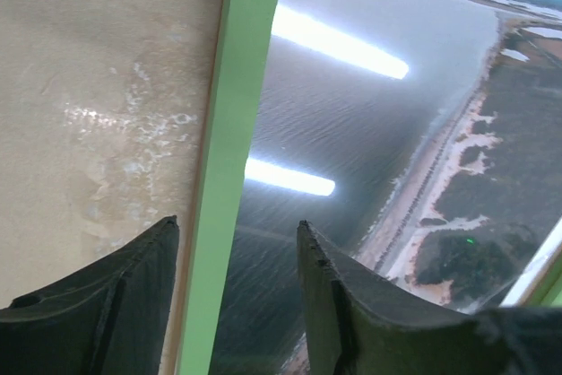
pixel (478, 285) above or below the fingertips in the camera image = below
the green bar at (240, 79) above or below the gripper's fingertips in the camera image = above
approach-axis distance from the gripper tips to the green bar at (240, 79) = 84 millimeters
